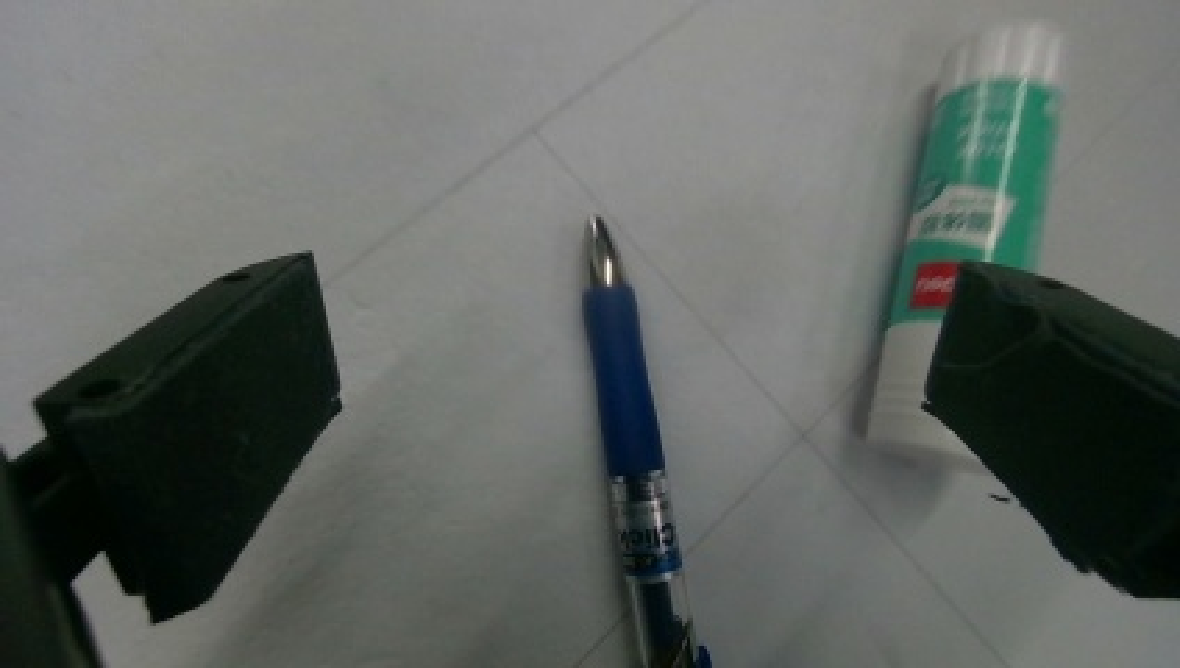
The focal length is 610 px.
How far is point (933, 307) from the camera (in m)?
0.120
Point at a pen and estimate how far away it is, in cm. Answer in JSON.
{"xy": [644, 535], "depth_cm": 11.6}
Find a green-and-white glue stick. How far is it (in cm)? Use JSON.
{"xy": [981, 187], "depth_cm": 12.3}
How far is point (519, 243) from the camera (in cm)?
13.4
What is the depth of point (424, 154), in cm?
13.5
